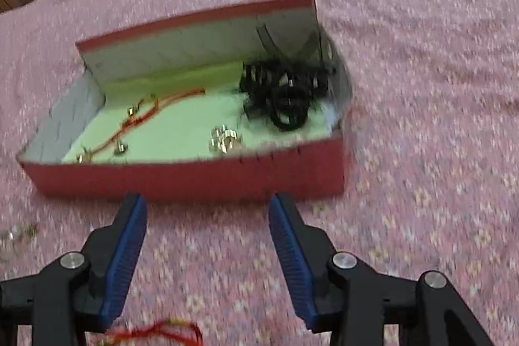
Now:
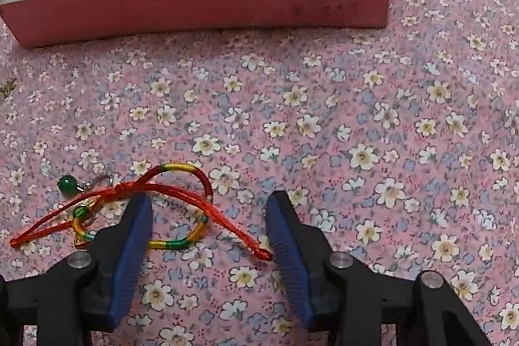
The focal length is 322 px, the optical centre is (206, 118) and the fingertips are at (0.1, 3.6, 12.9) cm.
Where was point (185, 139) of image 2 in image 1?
[180, 298]
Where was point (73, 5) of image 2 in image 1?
[85, 177]
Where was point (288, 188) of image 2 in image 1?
[255, 329]
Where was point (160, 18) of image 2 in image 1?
[159, 194]
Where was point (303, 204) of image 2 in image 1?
[266, 342]
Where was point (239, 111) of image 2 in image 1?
[220, 274]
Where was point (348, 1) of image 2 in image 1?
[308, 181]
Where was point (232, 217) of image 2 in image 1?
out of view
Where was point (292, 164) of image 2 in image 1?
[258, 314]
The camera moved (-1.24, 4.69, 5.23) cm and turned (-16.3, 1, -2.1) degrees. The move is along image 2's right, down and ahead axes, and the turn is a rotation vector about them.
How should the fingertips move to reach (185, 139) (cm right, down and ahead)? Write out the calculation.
Same point in image 1: (180, 298)
Lens distortion: too large to triangulate
Depth by eye ≈ 14.8 cm
Right of the camera = (x − centre x) × depth ÷ focal length = (185 − 206) × 14.8 ÷ 322 = -1.0 cm
Down from the camera = (y − centre y) × depth ÷ focal length = (139 − 118) × 14.8 ÷ 322 = 1.0 cm
Offset = (right, down, depth) − fingertips = (-1.0, 1.0, 14.8) − (0.1, 3.6, 12.9) = (-1.1, -2.6, 1.9) cm
Would the fingertips close on that exact spot? no
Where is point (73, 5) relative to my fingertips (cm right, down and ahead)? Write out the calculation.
Same point in image 1: (85, 177)
Lens distortion: too large to triangulate
Depth by eye ≈ 18.5 cm
Right of the camera ≈ -8.5 cm
Down from the camera ≈ -7.3 cm
Offset = (right, down, depth) − fingertips = (-8.5, -7.3, 18.5) − (0.1, 3.6, 12.9) = (-8.6, -10.9, 5.6) cm
Would the fingertips close on that exact spot? no
